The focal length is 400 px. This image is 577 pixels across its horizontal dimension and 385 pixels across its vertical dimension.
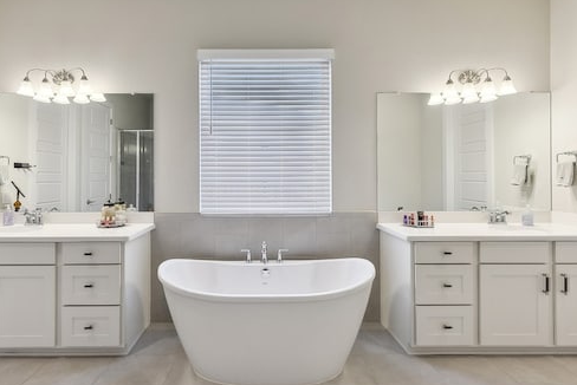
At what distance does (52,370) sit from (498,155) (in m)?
3.35

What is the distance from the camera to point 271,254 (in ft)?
9.85

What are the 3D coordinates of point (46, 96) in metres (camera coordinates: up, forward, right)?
(0.71, 2.80, -1.79)

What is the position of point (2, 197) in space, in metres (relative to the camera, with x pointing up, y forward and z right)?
(-0.04, 2.84, -2.14)

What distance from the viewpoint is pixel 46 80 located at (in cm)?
281

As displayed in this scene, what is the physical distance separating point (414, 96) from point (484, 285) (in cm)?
142

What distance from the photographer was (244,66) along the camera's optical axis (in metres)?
2.95

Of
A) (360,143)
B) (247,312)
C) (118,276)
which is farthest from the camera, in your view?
(360,143)

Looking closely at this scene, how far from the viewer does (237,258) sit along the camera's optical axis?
2997 mm

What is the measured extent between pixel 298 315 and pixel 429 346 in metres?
1.03

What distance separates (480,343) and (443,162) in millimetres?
1257

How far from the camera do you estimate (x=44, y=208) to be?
2892 millimetres

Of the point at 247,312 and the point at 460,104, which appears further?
the point at 460,104

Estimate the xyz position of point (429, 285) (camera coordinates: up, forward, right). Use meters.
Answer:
(-0.57, 2.56, 0.87)

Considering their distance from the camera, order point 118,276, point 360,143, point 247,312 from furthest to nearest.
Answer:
1. point 360,143
2. point 118,276
3. point 247,312

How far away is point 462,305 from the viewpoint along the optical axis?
8.45 ft

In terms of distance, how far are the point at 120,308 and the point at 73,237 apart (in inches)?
20.4

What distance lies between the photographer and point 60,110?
288cm

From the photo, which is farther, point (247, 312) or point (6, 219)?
point (6, 219)

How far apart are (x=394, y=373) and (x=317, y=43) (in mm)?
2288

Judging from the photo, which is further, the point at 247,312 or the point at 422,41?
the point at 422,41

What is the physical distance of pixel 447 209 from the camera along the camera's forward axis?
3.11 m

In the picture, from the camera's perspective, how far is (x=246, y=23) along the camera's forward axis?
116 inches
